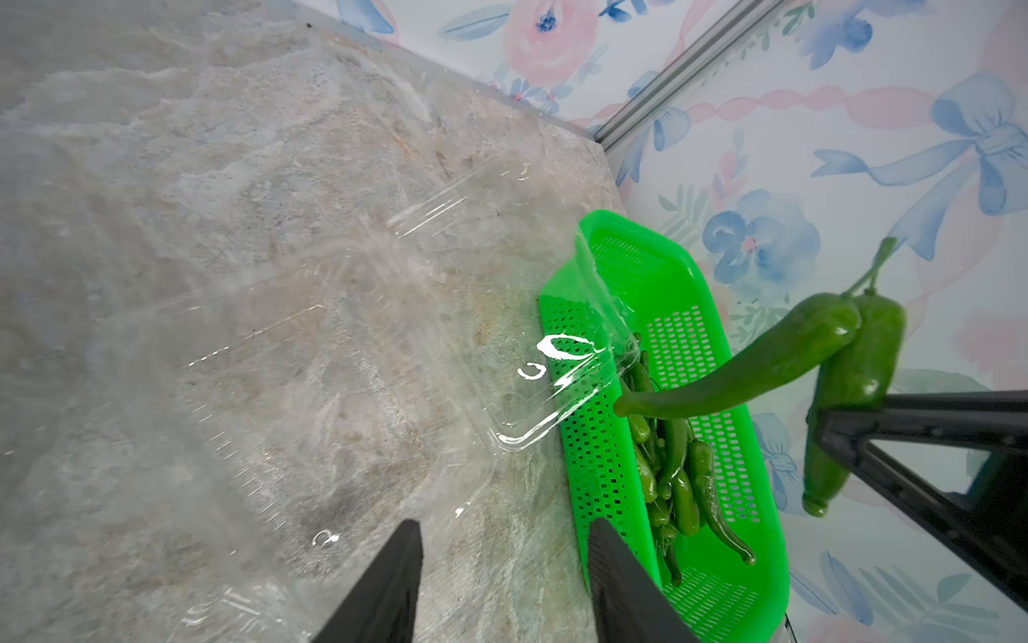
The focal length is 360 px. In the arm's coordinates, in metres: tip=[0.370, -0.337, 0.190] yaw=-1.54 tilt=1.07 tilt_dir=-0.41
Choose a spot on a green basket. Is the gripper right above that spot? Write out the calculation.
Green basket: at (730, 599)
Where the gripper would land: (329, 521)
Offset right in the image: about 0.373 m
Offset up in the image: about -0.070 m
Image right, in the arm's axes = (cos(yaw), sin(yaw)) = (cos(-1.54), sin(-1.54)) = (0.031, -1.000)
Image up, in the arm's axes = (-sin(yaw), cos(yaw)) = (1.000, 0.031)
Move = offset right * image right + offset up * image up = 0.373 * (0.031, -1.000) + (-0.070) * (1.000, 0.031) = (-0.058, -0.375) m
Target = tip + move = (0.370, -0.337) + (-0.058, -0.375) = (0.312, -0.712) m
Distance to move = sqrt((-0.058)^2 + (-0.375)^2) = 0.379 m
Lined up (within 0.02 m)? 0.379 >= 0.02, so no
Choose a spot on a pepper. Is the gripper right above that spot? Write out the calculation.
Pepper: at (701, 454)
Where the gripper would land: (329, 521)
Offset right in the image: about 0.293 m
Offset up in the image: about 0.049 m
Image right, in the arm's axes = (cos(yaw), sin(yaw)) = (cos(-1.54), sin(-1.54)) = (0.031, -1.000)
Image up, in the arm's axes = (-sin(yaw), cos(yaw)) = (1.000, 0.031)
Move = offset right * image right + offset up * image up = 0.293 * (0.031, -1.000) + 0.049 * (1.000, 0.031) = (0.058, -0.291) m
Target = tip + move = (0.370, -0.337) + (0.058, -0.291) = (0.428, -0.628) m
Distance to move = sqrt(0.058^2 + (-0.291)^2) = 0.297 m
Lined up (within 0.02 m)? 0.297 >= 0.02, so no
